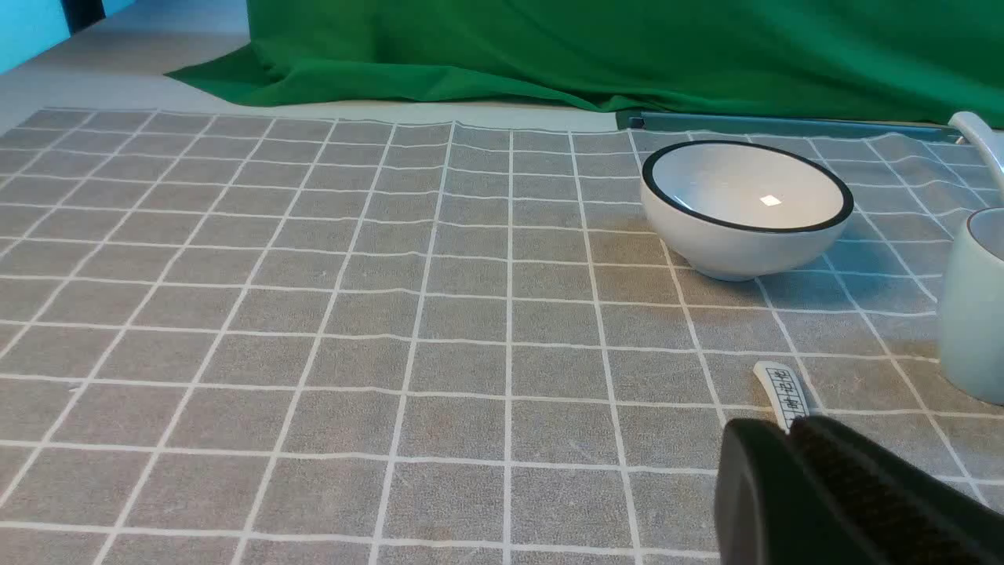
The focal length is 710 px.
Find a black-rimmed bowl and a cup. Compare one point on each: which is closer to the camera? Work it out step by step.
Black-rimmed bowl: pixel (745, 206), depth ≈ 43.9 cm
Cup: pixel (976, 314), depth ≈ 31.7 cm
Depths: 31.7 < 43.9
Closer to the camera: cup
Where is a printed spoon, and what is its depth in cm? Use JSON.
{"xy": [783, 388], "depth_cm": 32.9}
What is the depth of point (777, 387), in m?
0.330
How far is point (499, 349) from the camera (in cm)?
36.2
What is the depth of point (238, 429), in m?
0.313
